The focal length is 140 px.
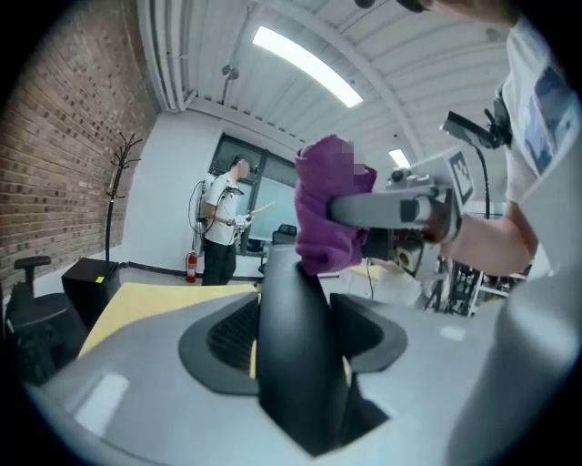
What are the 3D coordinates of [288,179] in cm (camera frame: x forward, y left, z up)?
(290.4, 9.1, 106.0)

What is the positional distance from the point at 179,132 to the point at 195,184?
925mm

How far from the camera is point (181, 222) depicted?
1738mm

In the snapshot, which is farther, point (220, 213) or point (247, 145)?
point (247, 145)

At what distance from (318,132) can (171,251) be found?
10.316 ft

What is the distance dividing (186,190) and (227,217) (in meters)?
1.278

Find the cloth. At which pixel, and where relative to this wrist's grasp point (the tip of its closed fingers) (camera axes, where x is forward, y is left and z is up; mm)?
[326, 214], offset (9, -22, 66)

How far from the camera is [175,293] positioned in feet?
1.360

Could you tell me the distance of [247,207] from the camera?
249.5 centimetres

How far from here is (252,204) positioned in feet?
8.203

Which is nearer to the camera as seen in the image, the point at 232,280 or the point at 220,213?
the point at 220,213

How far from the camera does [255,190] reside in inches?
98.69

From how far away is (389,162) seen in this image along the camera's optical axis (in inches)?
92.47

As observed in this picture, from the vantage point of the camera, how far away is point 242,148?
2368mm

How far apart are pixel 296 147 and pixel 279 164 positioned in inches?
20.15

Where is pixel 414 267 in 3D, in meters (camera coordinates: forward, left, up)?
(0.120, -0.135, -0.044)

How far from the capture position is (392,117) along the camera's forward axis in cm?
134.8

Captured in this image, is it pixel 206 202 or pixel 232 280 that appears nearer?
pixel 206 202
